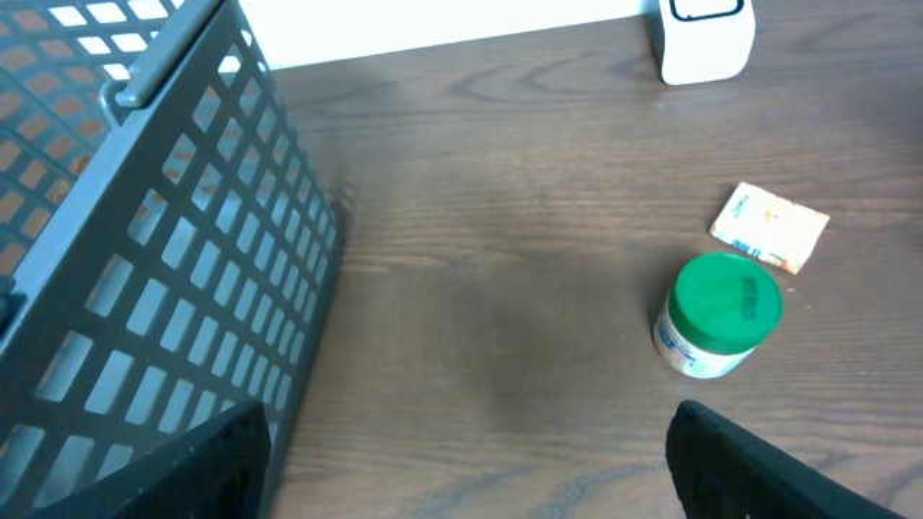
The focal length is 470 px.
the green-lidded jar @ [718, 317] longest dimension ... 9.7cm
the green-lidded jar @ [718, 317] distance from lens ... 30.3cm
